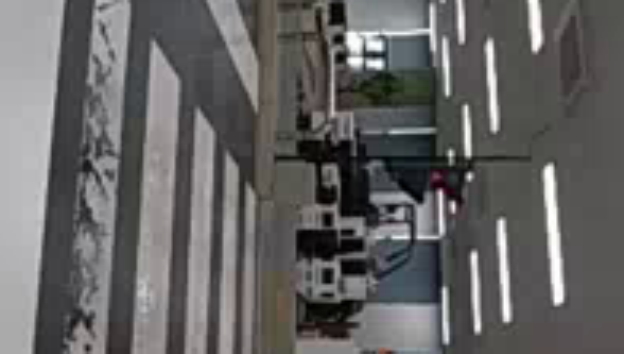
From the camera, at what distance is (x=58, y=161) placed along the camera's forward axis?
2.36m

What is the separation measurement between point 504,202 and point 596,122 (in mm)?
3418

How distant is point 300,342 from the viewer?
8637 millimetres

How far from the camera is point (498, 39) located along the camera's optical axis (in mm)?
8858

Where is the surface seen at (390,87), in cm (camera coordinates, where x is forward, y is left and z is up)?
(1375.3, -141.5, 170.8)

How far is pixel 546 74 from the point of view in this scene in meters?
6.82

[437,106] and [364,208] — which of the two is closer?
[364,208]

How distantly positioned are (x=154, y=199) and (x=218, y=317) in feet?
5.41

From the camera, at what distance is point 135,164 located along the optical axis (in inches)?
125.82

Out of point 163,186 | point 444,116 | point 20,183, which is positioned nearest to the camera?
point 20,183

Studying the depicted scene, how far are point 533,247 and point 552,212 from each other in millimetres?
976

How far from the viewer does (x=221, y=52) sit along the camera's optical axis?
17.197ft

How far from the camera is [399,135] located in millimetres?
13876

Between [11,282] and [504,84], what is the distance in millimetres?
8462

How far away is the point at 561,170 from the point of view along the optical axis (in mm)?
6296

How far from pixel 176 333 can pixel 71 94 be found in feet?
5.97

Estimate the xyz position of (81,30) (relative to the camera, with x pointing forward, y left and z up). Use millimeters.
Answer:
(2595, 900, 572)

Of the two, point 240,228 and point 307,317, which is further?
point 307,317

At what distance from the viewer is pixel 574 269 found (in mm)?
5977

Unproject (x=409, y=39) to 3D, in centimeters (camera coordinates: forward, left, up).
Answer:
(1374.4, -176.8, 261.2)

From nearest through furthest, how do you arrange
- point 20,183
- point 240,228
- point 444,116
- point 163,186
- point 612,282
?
point 20,183
point 163,186
point 612,282
point 240,228
point 444,116

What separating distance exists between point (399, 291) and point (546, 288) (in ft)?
26.19

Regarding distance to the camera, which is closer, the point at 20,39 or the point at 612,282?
the point at 20,39
